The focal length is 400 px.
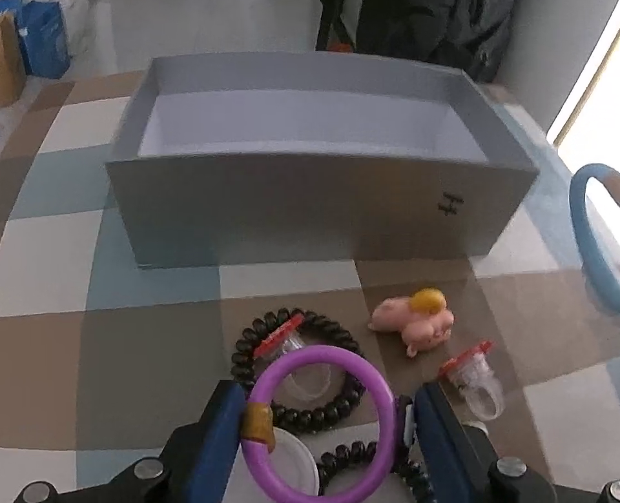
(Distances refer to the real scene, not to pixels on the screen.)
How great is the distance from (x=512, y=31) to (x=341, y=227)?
49.3 cm

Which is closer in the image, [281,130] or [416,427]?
[416,427]

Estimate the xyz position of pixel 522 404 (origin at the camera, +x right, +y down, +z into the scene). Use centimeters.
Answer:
(9.5, 6.6, 15.0)

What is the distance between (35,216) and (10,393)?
0.335 ft

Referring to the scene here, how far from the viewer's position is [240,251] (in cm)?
17.5

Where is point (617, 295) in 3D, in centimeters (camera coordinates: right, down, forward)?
(10.5, 1.2, 10.6)

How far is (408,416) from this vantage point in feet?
0.34

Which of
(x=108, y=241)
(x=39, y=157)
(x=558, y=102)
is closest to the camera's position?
(x=108, y=241)

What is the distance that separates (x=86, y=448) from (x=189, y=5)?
1.99m

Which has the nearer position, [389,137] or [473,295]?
[473,295]

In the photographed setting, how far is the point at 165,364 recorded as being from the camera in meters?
0.15

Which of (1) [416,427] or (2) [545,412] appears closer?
(1) [416,427]

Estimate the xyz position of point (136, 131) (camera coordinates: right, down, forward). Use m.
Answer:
(-0.078, -0.056, 0.163)

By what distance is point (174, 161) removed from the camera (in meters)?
0.13

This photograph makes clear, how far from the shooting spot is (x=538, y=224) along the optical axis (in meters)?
0.23

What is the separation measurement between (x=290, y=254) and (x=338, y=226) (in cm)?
2.6

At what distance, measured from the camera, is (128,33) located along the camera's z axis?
52.77 inches

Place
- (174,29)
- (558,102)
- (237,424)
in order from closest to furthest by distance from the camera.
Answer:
(237,424) → (558,102) → (174,29)

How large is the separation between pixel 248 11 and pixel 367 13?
1275 millimetres

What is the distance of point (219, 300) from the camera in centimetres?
16.8

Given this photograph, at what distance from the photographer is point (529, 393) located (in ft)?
0.50

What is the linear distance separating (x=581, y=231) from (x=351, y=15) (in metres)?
1.33

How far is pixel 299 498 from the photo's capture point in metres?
0.10
